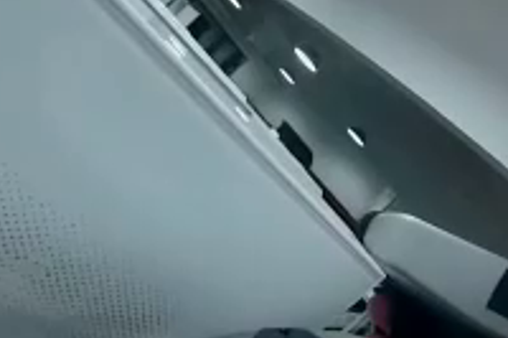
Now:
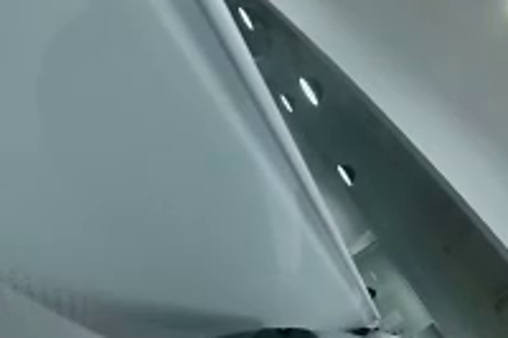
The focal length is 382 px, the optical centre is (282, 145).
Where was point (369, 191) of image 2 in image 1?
[383, 150]
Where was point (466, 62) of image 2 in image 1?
[453, 3]
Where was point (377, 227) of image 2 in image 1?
[395, 183]
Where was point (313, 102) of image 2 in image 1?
[313, 70]
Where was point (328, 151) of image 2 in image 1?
[335, 115]
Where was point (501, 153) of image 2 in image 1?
[501, 87]
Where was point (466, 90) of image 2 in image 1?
[457, 31]
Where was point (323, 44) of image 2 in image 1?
[315, 13]
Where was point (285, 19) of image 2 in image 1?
out of view
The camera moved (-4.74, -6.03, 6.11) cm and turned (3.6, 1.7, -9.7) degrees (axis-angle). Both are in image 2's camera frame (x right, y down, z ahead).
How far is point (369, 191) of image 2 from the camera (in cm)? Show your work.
In image 1: (383, 150)
Lens distortion: small
With the camera's turn undone = (383, 150) rotated by (-3.6, -1.7, 9.7) degrees = (367, 190)
Parallax in x = 367 - 369 = -2 px, too small to triangulate
Depth by eye ≈ 546.8 cm
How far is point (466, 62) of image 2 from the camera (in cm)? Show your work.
In image 1: (453, 3)
Lens distortion: too large to triangulate
Depth by eye ≈ 350.1 cm
